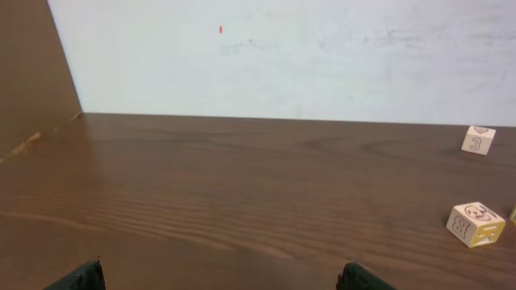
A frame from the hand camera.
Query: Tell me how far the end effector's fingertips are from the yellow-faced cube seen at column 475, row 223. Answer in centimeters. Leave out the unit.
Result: 31.5
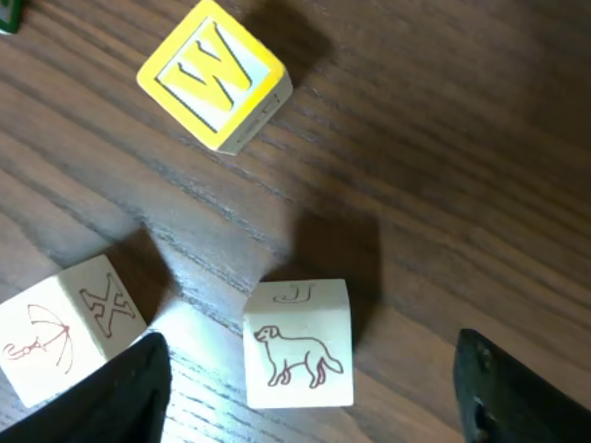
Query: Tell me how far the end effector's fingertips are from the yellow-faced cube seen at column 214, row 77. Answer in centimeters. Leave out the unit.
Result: 7.6
